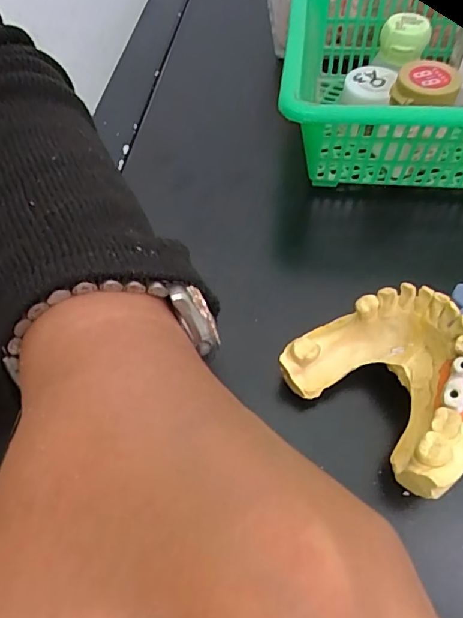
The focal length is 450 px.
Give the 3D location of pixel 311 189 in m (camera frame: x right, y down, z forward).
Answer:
(0.044, -0.066, 0.253)

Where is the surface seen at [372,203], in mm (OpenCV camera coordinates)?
(78, -59, 254)

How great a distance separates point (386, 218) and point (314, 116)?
8.6 centimetres

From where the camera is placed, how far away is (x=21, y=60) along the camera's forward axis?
19.7 cm

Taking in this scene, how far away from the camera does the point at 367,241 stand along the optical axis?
0.277m

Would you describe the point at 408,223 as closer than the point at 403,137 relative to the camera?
No

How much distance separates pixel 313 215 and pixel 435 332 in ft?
0.402

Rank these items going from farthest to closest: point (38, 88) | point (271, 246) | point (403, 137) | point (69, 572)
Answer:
point (271, 246)
point (403, 137)
point (38, 88)
point (69, 572)

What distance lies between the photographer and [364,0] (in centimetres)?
27.2

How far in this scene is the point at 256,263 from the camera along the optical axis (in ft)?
1.012

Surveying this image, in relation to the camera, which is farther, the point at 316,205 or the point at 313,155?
the point at 316,205

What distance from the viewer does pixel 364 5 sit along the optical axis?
0.276 meters

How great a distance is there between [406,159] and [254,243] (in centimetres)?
10.5

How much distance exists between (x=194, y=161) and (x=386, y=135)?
0.101 m

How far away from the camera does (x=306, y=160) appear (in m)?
0.232

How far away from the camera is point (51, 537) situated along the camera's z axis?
7.2 centimetres

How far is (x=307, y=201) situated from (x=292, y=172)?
0.078 feet

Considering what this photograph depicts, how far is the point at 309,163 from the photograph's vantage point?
0.770 ft

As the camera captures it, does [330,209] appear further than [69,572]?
Yes

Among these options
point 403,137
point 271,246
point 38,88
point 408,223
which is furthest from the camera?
point 271,246

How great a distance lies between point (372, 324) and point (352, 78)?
0.150 meters

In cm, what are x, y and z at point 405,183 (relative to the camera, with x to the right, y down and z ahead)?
(9.3, -6.7, 24.5)

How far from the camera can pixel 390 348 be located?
17.9cm
